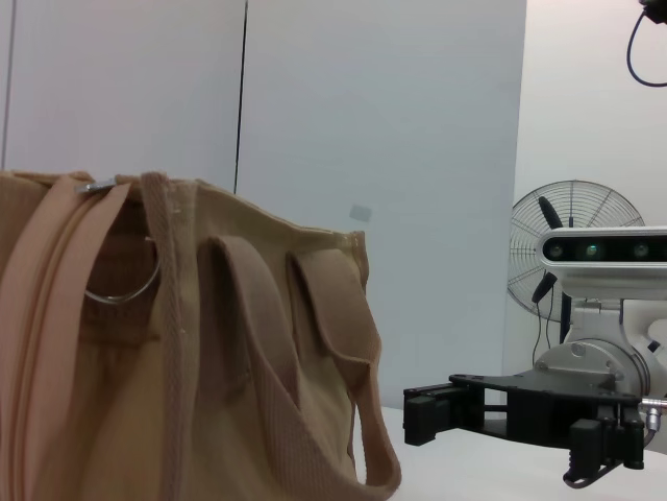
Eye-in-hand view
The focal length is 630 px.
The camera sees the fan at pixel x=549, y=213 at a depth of 2.35 m.
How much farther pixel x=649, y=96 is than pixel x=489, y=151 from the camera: 1.40 m.
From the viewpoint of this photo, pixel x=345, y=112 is 0.91 m away.
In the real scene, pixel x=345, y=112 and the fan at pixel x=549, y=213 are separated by 1.64 m, point to point.
